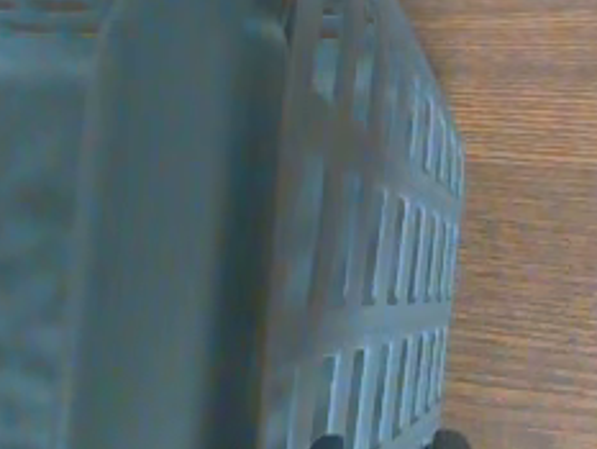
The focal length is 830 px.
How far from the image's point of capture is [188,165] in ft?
0.238

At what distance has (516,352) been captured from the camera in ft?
1.081

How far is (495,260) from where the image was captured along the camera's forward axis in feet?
1.100

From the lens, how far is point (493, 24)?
0.344m

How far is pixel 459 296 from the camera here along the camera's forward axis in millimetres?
338

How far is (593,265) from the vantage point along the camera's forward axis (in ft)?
1.048

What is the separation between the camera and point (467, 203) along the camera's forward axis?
1.118ft

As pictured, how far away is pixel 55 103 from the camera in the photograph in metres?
0.390
